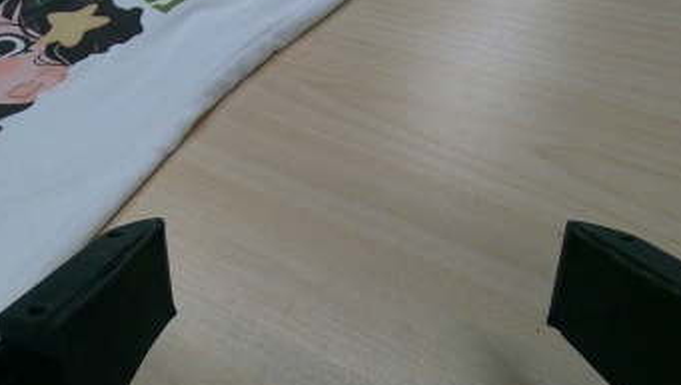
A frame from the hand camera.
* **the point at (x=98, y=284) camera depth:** 7 cm
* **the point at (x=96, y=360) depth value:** 6 cm
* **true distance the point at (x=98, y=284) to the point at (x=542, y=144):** 15 cm
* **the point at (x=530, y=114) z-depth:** 18 cm
